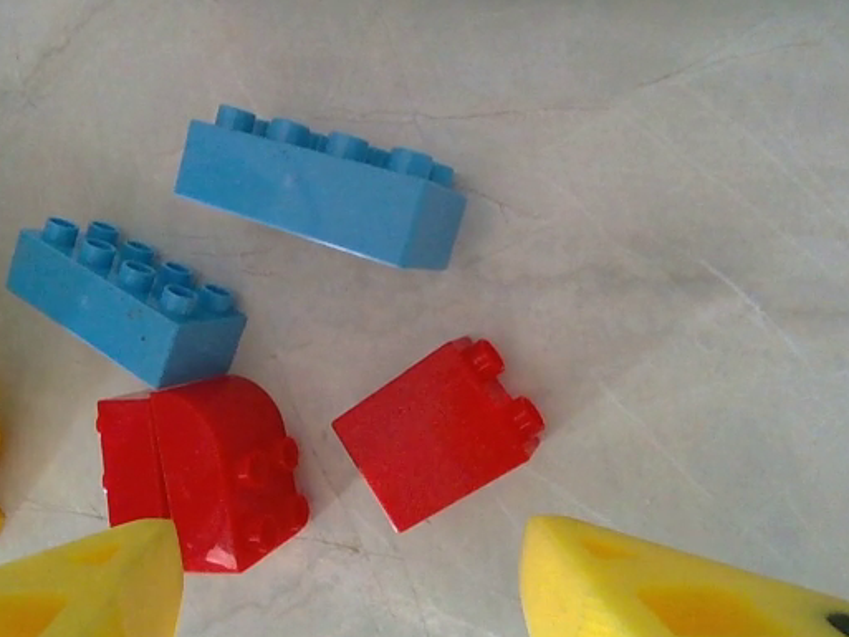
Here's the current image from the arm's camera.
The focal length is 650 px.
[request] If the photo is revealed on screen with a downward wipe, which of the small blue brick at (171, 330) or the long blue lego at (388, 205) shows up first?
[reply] The long blue lego.
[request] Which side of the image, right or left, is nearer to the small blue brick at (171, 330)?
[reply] Left.
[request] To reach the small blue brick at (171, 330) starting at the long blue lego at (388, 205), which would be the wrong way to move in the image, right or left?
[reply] Right.
